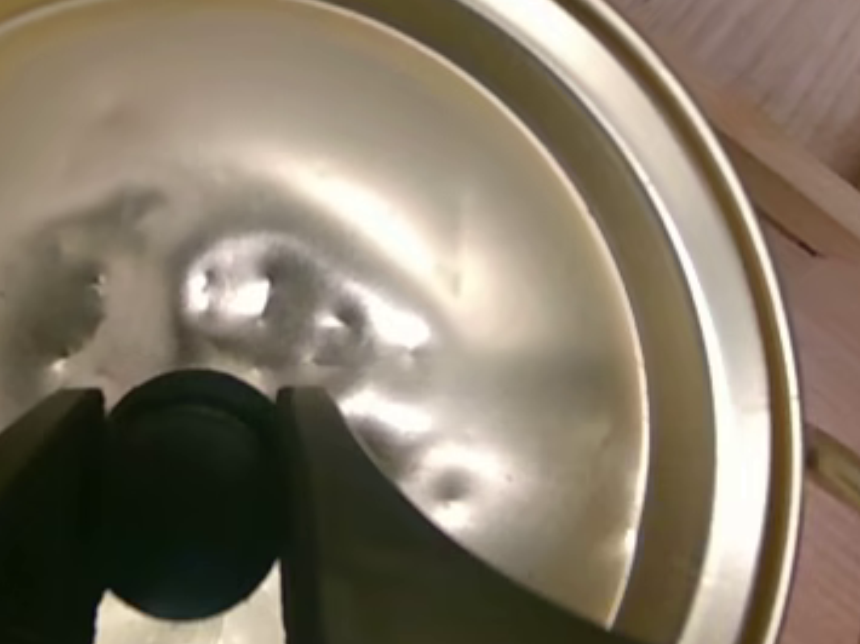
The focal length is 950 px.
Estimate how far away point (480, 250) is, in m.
0.142
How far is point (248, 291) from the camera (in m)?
0.142
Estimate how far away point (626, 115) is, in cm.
13.4
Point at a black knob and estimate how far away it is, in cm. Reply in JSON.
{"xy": [192, 495], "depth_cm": 11.2}
